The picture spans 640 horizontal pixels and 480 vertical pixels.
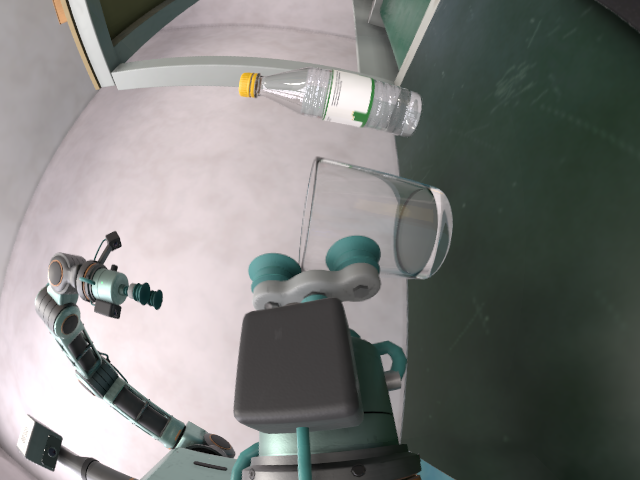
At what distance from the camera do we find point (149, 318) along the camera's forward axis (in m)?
1.23

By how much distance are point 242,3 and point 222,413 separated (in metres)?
4.13

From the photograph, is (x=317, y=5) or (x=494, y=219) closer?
(x=494, y=219)

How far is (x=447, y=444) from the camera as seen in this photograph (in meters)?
0.14

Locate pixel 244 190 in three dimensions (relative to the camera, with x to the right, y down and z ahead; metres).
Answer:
(-0.490, -0.321, 1.631)

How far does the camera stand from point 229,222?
5.026 feet

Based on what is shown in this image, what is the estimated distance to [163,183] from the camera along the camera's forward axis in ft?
5.10

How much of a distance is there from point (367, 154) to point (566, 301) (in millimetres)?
1979

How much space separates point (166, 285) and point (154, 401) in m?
0.69

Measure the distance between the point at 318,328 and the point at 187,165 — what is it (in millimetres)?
1907

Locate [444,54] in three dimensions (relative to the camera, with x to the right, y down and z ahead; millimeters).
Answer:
(135, -201, 211)

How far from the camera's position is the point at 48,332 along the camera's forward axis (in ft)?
3.28

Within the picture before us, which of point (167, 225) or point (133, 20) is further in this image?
point (167, 225)

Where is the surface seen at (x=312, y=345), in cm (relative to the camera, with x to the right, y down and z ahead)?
(-0.2, 2.7, 6.4)

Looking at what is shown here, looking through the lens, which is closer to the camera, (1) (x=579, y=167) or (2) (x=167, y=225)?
(1) (x=579, y=167)

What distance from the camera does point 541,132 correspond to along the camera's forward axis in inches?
4.14

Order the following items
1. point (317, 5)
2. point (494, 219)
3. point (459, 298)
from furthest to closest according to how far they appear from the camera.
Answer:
point (317, 5)
point (459, 298)
point (494, 219)

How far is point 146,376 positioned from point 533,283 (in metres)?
1.65

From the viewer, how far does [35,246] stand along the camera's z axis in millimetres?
1168

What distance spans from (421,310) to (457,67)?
240 millimetres

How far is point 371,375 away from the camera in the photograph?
3.24 inches

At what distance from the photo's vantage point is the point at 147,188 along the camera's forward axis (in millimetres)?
1520

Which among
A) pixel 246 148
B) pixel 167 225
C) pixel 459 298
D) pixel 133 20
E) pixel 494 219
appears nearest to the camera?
pixel 494 219
